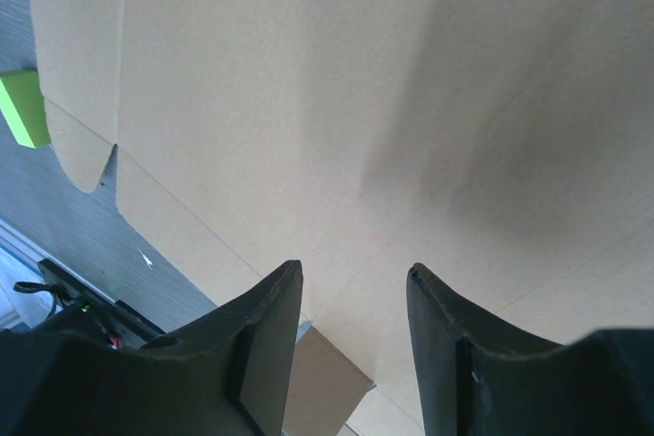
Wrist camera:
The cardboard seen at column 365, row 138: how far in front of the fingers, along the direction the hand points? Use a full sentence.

The cardboard seen at column 365, row 138 lies ahead of the gripper tips, along the gripper axis, by 2.2 inches.

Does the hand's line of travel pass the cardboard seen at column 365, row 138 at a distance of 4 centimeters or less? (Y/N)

Y

